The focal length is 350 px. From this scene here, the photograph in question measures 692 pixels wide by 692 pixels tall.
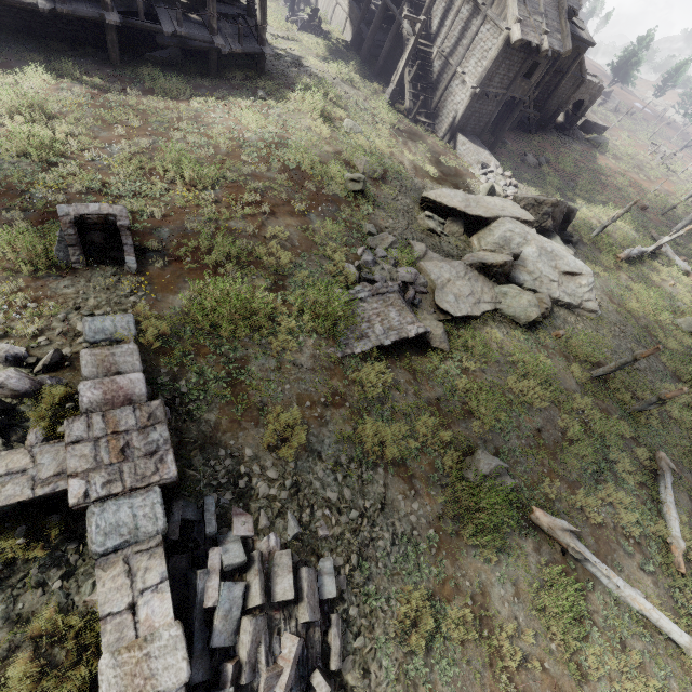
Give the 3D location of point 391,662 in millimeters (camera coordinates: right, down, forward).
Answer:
(794, 5463, 5977)

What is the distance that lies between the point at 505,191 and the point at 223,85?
17.2m

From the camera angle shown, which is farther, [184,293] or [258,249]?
[258,249]

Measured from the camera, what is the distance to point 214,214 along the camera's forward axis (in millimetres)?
10383

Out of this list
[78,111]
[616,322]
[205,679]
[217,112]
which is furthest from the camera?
[616,322]

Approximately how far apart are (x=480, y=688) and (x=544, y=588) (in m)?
2.48

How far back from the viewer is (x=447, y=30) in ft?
74.4

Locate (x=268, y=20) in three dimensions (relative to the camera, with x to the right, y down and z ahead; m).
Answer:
(-5.62, -23.72, 25.17)

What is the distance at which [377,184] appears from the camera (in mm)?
15938

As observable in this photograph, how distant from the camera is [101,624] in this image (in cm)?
414

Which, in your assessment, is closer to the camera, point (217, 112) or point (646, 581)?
point (646, 581)

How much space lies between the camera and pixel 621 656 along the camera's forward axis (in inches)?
278

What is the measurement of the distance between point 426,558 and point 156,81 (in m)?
20.5

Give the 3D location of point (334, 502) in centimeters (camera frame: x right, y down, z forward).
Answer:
(-23, 316, 700)

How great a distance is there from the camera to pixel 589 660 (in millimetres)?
6945

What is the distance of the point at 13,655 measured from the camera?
4008 mm

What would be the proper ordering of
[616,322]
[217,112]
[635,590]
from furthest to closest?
[616,322] > [217,112] > [635,590]

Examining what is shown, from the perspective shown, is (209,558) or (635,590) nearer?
(209,558)

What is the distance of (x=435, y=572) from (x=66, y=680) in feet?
19.8

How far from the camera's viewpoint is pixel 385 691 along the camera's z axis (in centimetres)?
571

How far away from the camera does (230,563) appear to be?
17.0 ft

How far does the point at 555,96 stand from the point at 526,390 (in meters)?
37.6

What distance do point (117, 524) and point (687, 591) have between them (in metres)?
12.5
